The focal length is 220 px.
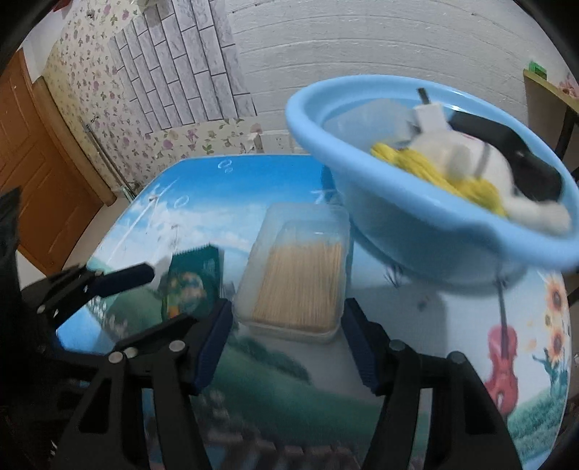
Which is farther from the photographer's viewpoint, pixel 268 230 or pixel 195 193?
pixel 195 193

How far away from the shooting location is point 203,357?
72 mm

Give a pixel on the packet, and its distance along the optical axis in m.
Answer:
(192, 282), 0.160 m

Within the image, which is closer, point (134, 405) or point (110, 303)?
point (134, 405)

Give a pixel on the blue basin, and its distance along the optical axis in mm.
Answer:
(427, 231), 84 mm

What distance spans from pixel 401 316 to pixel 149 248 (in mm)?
241

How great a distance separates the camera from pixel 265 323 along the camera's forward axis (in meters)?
0.13

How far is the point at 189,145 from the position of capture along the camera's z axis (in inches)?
34.42

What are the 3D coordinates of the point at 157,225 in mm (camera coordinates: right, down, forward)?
(-152, -21, 229)

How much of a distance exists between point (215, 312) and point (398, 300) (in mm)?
113

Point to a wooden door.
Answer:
(40, 174)

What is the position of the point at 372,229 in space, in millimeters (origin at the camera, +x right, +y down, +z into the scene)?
(52, -9, 127)

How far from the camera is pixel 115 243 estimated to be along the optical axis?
230mm

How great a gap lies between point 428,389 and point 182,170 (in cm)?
38.3

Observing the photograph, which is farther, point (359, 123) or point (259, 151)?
point (259, 151)

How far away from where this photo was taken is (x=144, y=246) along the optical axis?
0.21 meters

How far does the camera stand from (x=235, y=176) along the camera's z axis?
10.13 inches

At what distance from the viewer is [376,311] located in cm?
13.0

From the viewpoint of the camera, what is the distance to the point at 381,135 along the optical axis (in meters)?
0.13
